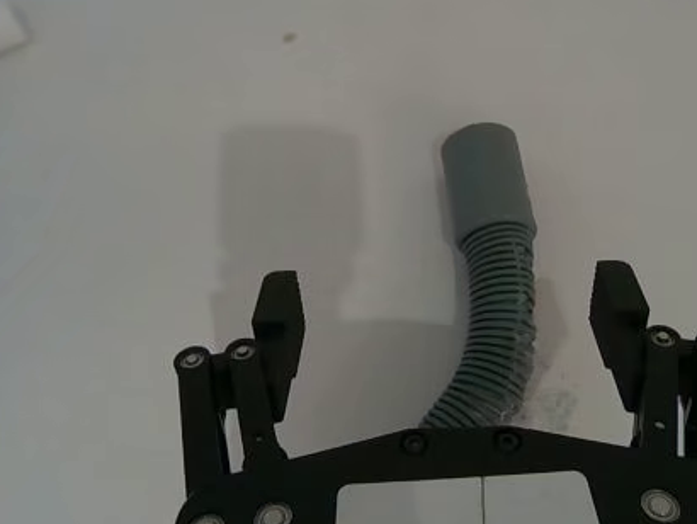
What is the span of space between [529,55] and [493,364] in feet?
0.473

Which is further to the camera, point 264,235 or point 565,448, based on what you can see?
point 264,235

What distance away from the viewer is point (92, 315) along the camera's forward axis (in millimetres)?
237

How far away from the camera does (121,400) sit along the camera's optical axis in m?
0.225

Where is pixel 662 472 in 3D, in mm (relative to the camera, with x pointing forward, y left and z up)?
(110, -53, -36)

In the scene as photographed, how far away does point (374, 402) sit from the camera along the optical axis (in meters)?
0.219

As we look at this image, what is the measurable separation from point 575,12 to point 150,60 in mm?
181

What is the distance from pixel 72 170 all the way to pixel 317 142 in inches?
3.58

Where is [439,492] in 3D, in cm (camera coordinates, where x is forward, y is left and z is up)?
(11.1, -1.5, -3.8)

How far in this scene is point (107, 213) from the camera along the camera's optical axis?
0.824ft

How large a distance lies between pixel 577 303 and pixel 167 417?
0.141 metres

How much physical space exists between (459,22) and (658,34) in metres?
0.087

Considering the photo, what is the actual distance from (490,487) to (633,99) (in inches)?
8.01

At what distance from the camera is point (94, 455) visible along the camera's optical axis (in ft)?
0.722

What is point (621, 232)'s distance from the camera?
9.33 inches

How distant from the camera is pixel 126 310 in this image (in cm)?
23.7

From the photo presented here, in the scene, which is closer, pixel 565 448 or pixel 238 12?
pixel 565 448

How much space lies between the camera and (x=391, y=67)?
10.55 inches

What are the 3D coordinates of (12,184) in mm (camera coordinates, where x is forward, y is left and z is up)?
(258, 123, 29)

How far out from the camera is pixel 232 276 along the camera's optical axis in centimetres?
23.9

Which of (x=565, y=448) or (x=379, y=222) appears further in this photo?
(x=379, y=222)
